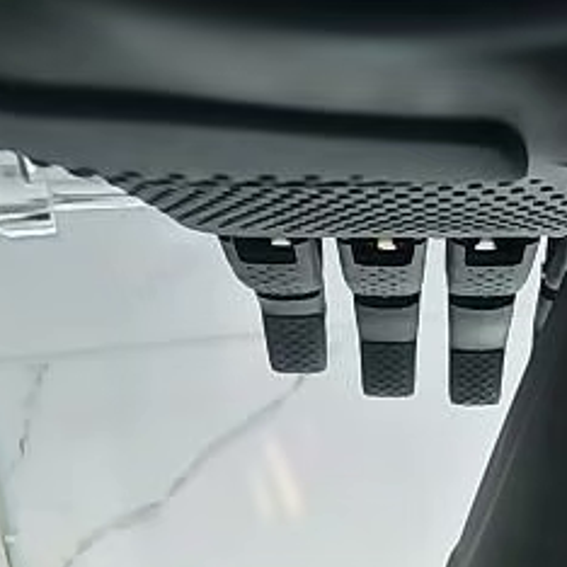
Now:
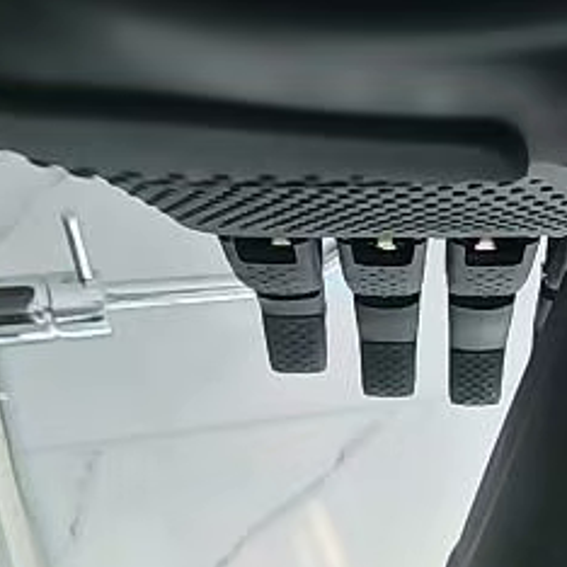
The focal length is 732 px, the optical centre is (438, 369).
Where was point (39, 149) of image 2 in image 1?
on the gripper
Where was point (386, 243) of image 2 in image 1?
on the gripper
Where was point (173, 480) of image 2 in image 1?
[126, 398]
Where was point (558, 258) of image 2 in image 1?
on the gripper
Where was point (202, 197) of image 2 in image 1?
on the gripper
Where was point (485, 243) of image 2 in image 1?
on the gripper
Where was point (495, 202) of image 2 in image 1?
on the gripper
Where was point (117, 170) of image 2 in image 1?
on the gripper
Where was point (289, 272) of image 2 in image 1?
on the gripper
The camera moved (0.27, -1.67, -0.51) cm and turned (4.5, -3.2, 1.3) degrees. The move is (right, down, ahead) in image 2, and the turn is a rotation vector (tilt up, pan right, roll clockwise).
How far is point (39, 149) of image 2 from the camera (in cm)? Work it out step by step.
Same point in image 1: it moves with the camera, so can't triangulate
Depth by eye ≈ 6.6 cm
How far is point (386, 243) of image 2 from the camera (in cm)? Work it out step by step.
Same point in image 1: it moves with the camera, so can't triangulate
Depth by eye ≈ 14.3 cm
